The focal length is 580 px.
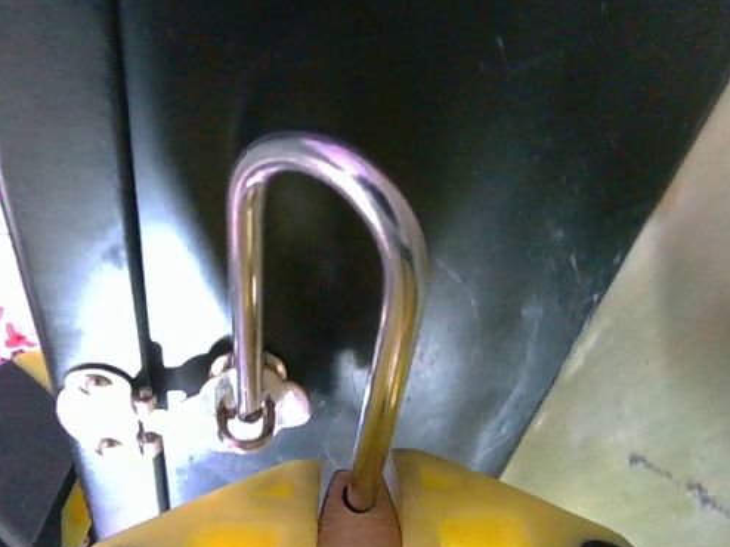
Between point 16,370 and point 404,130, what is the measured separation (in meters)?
0.155

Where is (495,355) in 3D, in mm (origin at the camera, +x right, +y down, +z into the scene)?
(21, 13, 95)

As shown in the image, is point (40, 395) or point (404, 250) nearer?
point (404, 250)

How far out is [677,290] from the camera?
7.9 cm

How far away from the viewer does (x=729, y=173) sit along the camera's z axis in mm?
71

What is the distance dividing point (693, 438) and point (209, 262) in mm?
68

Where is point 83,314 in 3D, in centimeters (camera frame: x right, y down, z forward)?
(-4.1, 0.6, 8.2)

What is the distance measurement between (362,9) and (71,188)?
0.041m

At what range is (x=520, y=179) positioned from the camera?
7.3cm

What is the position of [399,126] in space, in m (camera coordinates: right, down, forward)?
(0.004, -0.017, 0.067)

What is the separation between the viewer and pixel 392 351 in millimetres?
71

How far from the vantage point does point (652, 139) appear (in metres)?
0.072

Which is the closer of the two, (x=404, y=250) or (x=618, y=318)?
(x=404, y=250)

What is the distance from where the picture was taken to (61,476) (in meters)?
0.151

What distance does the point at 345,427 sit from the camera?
101mm

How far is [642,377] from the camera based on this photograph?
86 mm

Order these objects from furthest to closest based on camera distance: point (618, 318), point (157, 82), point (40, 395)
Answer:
point (40, 395)
point (618, 318)
point (157, 82)

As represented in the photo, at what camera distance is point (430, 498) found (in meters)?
0.076

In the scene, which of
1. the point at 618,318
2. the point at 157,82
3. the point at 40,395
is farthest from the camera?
the point at 40,395
